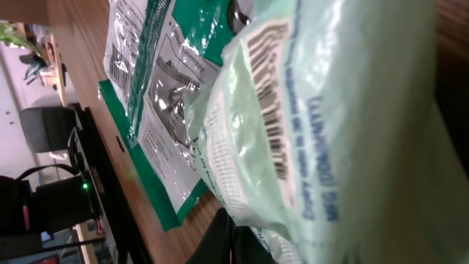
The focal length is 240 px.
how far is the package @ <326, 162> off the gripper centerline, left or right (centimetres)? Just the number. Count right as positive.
+1.8
